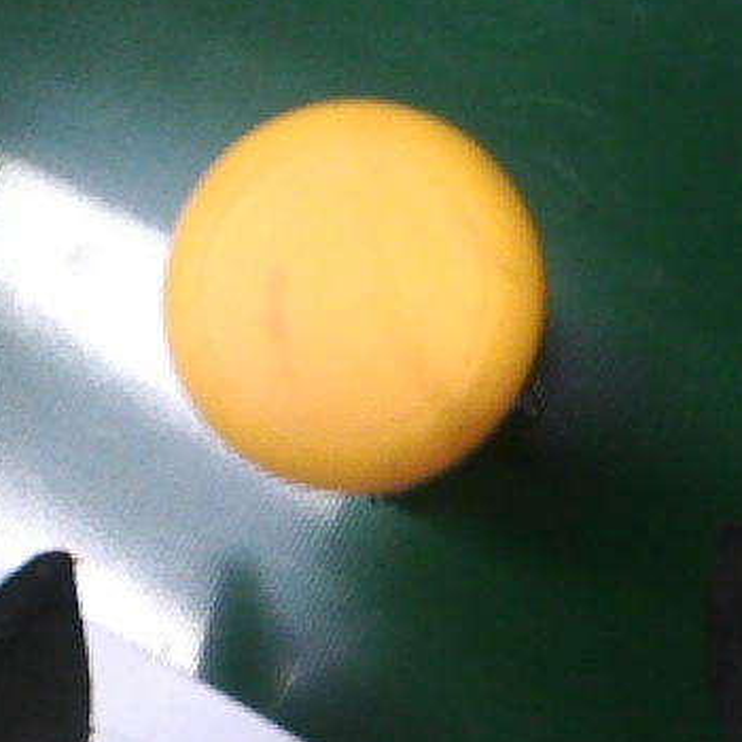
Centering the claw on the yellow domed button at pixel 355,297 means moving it 6 millimetres left and 38 millimetres up.
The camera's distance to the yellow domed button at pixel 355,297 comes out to 104 millimetres.
